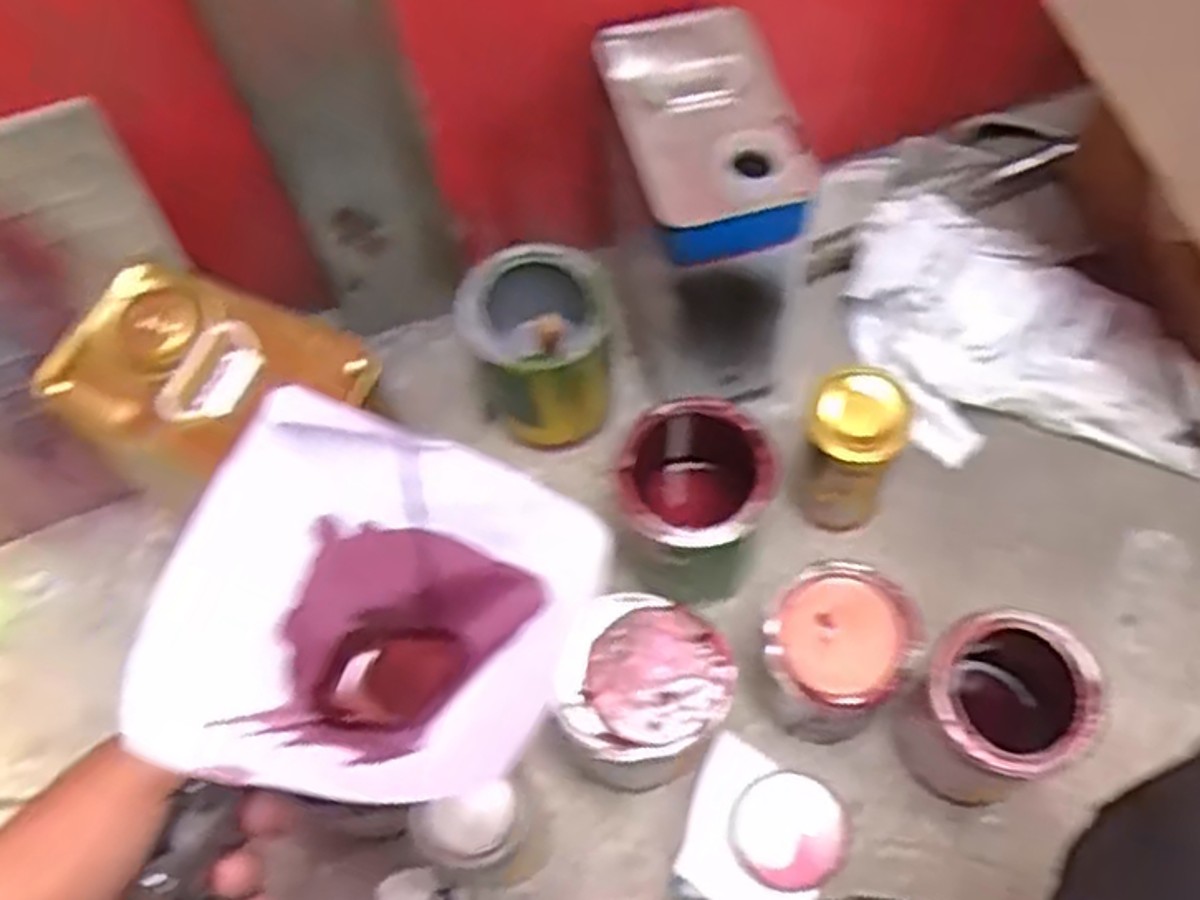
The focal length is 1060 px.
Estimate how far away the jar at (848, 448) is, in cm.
77.0
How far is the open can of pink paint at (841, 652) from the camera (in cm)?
73.2
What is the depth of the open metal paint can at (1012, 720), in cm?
71.2
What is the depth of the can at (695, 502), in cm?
76.2
